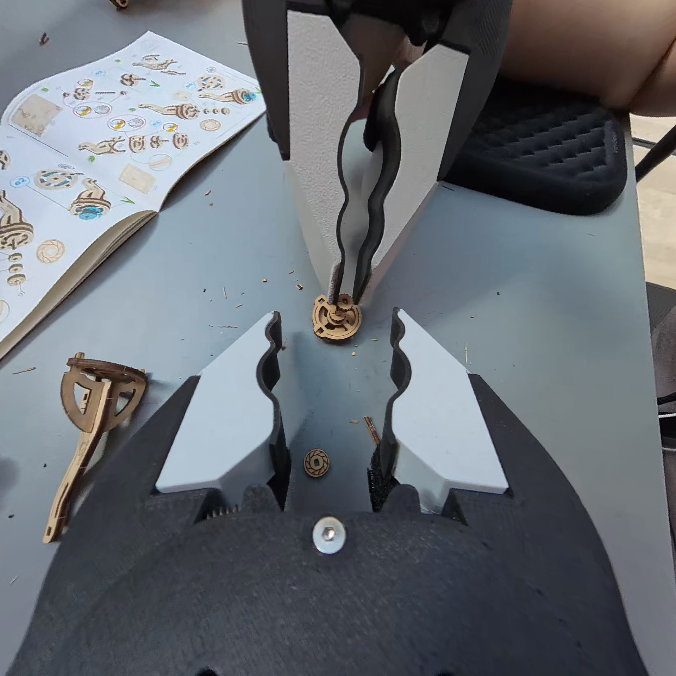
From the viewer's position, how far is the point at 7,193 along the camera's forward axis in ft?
0.552

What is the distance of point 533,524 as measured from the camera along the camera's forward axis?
5.5 cm

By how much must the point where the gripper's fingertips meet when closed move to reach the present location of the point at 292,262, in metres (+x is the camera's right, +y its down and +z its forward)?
(-0.029, -0.035, 0.031)

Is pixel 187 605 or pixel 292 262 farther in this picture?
pixel 292 262

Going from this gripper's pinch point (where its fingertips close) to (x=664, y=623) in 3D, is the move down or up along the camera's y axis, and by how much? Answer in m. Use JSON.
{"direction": "down", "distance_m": 0.147}

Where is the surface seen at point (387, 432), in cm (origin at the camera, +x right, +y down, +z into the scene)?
(1.3, 2.5, 7.4)

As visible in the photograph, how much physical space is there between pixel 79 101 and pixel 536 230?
34.6 centimetres

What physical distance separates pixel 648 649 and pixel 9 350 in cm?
34.3

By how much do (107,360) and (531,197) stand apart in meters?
0.297

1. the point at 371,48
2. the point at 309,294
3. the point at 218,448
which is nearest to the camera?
the point at 218,448

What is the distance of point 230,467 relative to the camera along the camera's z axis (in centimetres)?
6.5

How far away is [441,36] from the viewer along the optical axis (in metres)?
0.103

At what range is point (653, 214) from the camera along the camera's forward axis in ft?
4.066

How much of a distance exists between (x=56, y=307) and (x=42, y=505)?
0.102m

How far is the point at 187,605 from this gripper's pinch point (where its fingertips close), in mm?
125

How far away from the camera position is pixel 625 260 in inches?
8.05

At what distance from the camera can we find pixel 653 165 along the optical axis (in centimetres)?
56.0

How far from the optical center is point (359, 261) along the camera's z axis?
0.138m

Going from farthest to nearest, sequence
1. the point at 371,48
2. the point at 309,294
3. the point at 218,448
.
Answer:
the point at 309,294
the point at 371,48
the point at 218,448

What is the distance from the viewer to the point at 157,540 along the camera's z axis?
0.053 meters

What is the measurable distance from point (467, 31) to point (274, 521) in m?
0.160

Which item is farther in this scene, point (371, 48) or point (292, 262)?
point (292, 262)

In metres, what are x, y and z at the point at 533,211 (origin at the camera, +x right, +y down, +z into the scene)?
(0.148, -0.096, 0.214)

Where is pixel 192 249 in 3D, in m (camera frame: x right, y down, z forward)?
(-0.093, -0.057, 0.182)

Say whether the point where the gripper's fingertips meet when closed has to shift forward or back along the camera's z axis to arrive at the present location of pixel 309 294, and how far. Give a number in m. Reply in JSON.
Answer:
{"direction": "forward", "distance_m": 0.024}

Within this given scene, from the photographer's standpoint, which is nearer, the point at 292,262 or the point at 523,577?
the point at 523,577

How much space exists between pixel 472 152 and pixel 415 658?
0.839 ft
